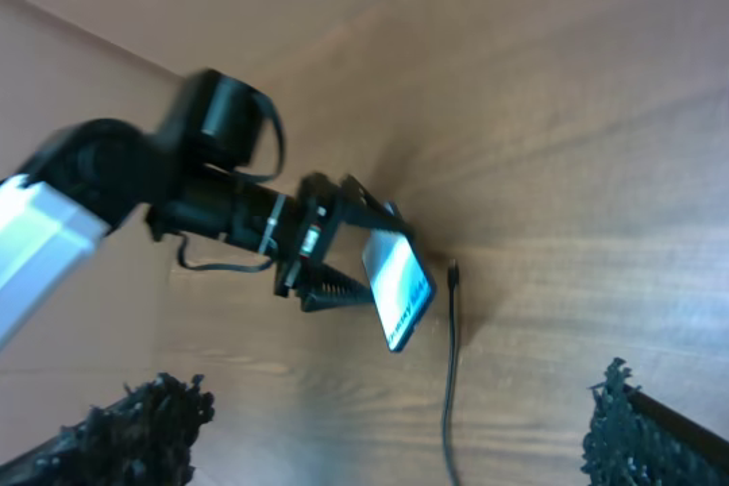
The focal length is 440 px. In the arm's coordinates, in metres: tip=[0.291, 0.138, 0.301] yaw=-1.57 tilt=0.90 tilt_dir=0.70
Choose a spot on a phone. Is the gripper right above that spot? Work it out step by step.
Phone: pixel (400, 278)
Spot straight below the gripper: (661, 357)
Gap right in the image ≈ -0.185 m
Gap up in the image ≈ 0.065 m
Image right, in the arm's axes = (cos(yaw), sin(yaw)) = (cos(-1.57), sin(-1.57)) = (0.001, -1.000)
Image up, in the arm's axes = (-sin(yaw), cos(yaw)) = (1.000, 0.001)
Move = gap right · image right + gap up · image up = -0.185 · (0.001, -1.000) + 0.065 · (1.000, 0.001) = (0.065, 0.185) m
Target = tip + move = (0.291, 0.138) + (0.065, 0.185) = (0.356, 0.323) m
Length of the move = √(0.065² + 0.185²) = 0.196 m
Lined up (within 0.02 m)? 0.196 ≥ 0.02, so no
